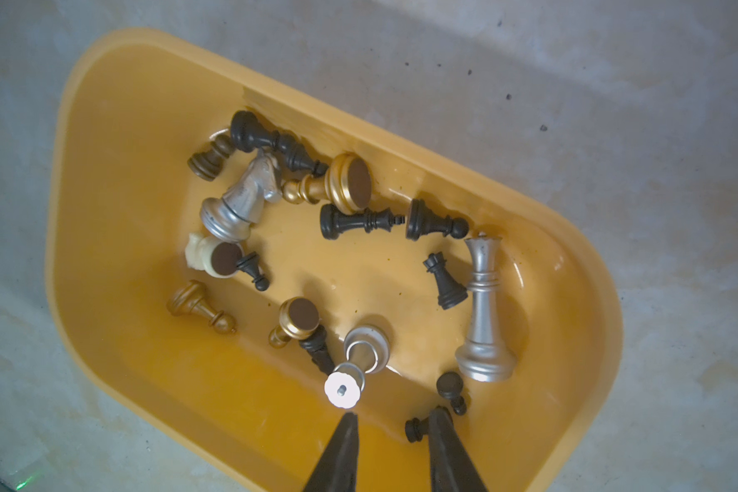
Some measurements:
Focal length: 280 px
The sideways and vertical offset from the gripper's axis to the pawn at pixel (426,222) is 1.5 centimetres to the right and 3.5 centimetres up.
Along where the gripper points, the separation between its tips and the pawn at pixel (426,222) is 7.7 centimetres.
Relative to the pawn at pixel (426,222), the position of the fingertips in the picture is lower.
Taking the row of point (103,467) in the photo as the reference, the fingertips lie above it.
